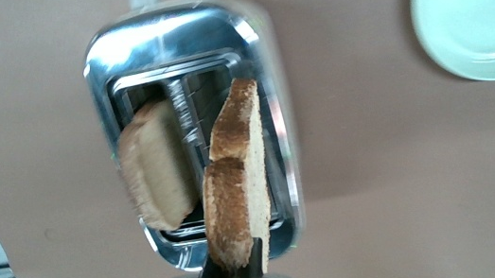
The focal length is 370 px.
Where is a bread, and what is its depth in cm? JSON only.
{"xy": [156, 173], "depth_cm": 29.2}
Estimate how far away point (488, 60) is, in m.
0.437
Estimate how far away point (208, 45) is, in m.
0.282
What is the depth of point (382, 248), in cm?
54.5
